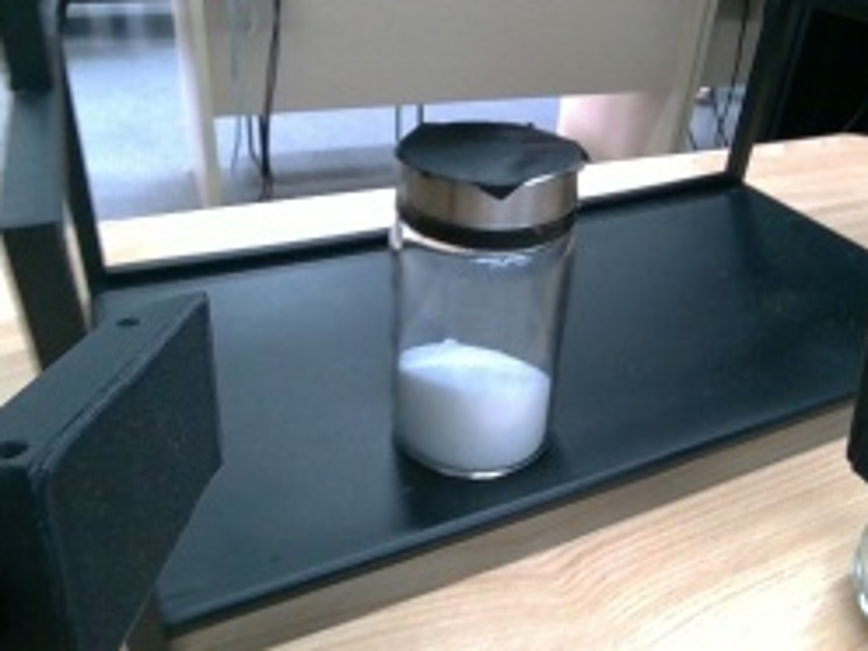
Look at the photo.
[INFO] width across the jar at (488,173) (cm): 5
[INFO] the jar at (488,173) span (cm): 12
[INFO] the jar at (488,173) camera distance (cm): 21
